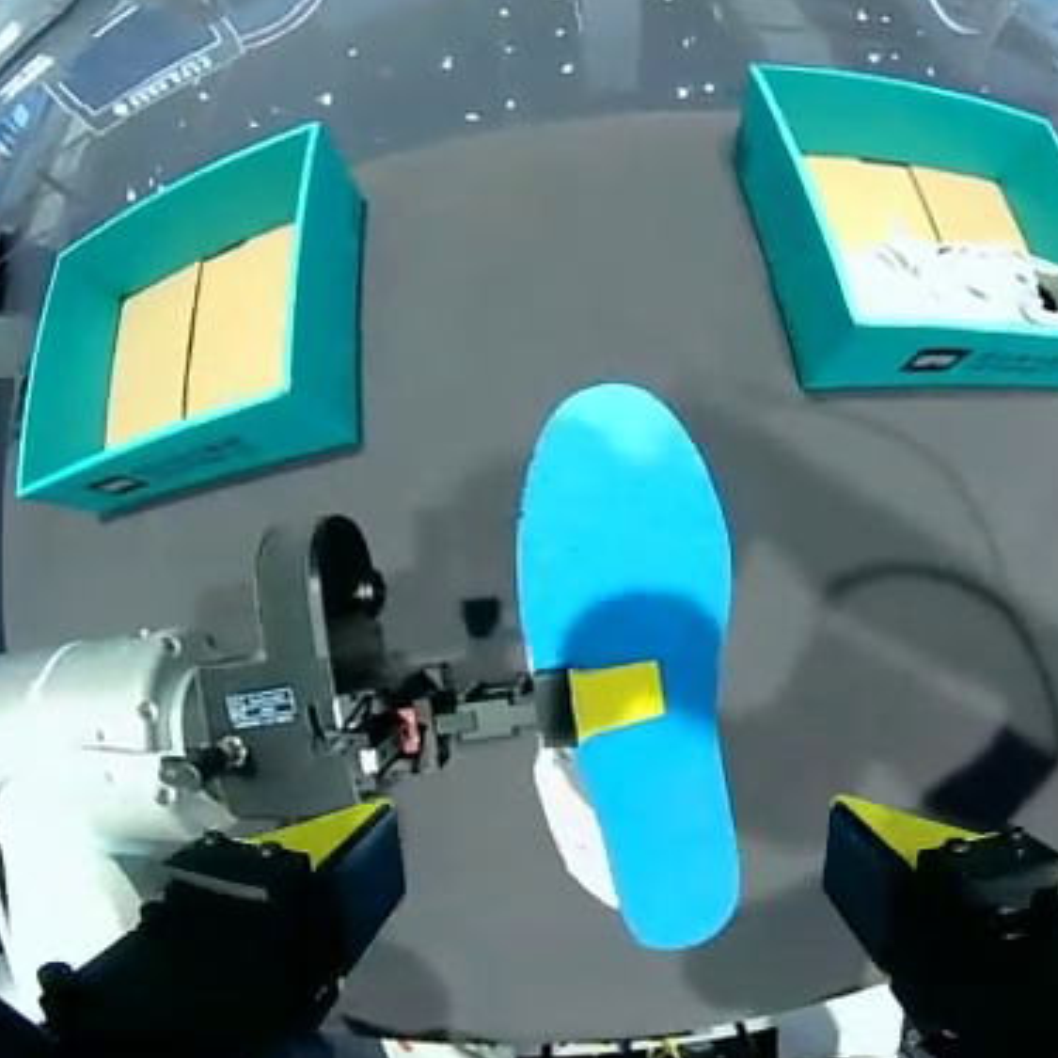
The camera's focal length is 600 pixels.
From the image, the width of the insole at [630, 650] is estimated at 3.0 inches.
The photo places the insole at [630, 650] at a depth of 9.2 inches.
